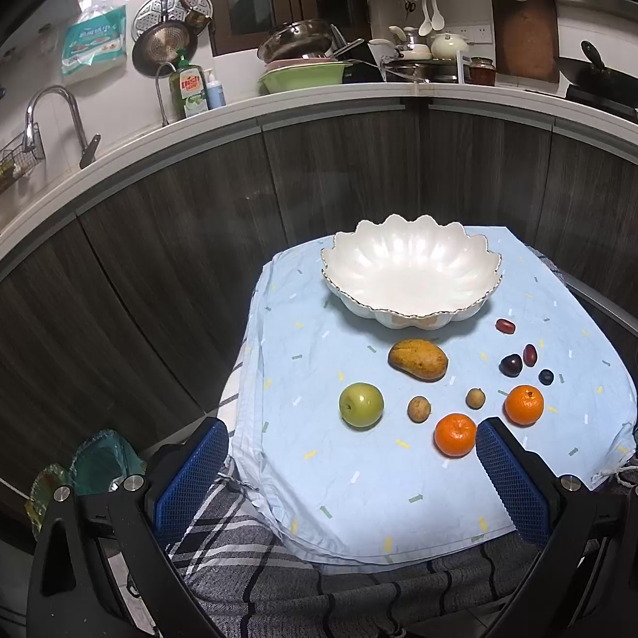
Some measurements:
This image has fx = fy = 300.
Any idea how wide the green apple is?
47 mm
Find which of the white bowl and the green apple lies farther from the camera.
the white bowl
